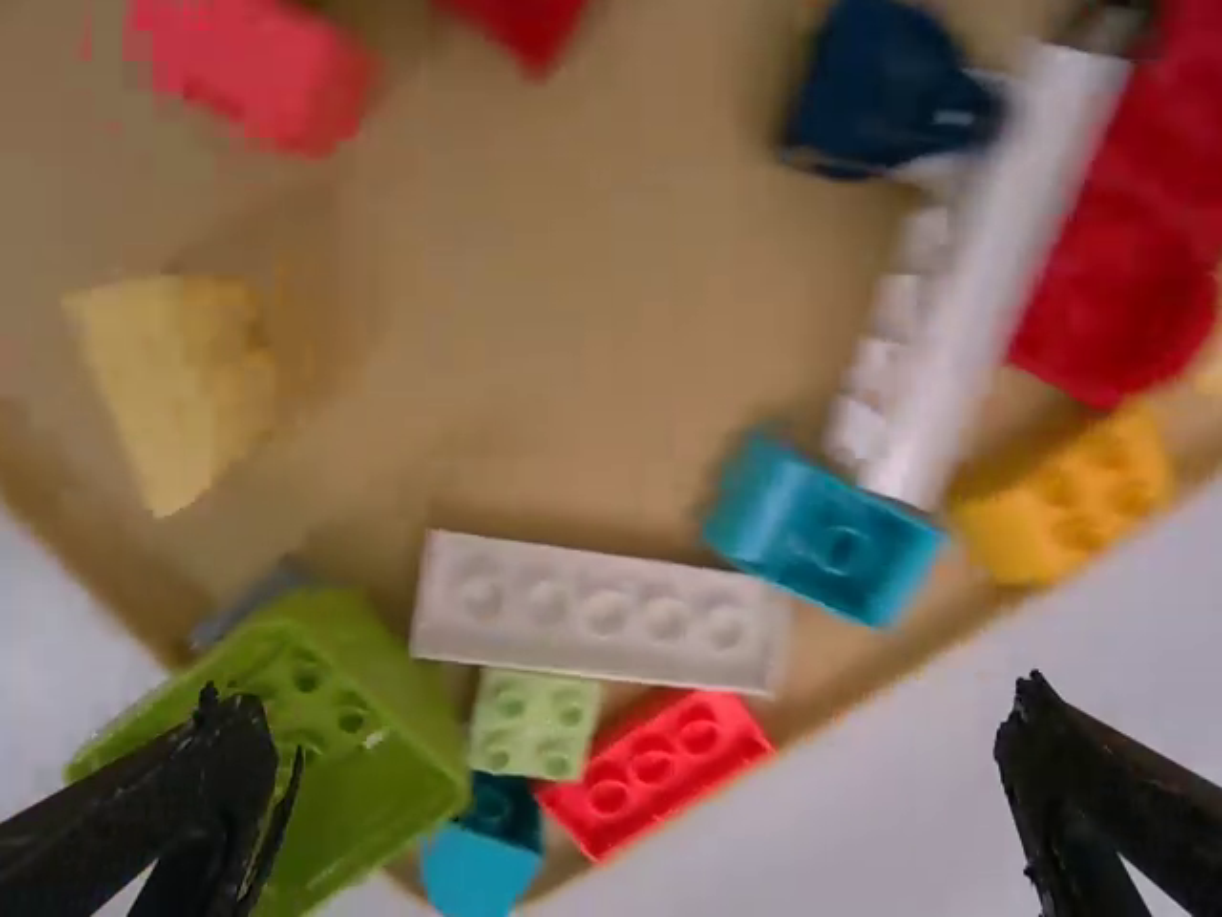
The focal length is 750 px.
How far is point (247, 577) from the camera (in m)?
0.198
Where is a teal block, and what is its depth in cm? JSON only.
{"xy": [821, 526], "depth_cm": 19.3}
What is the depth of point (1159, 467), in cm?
19.7
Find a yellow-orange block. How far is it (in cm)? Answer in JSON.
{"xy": [1070, 501], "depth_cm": 19.7}
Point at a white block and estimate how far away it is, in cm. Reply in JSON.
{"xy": [596, 612], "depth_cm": 19.6}
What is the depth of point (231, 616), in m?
0.198
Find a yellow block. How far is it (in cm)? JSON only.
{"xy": [178, 383], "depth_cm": 14.8}
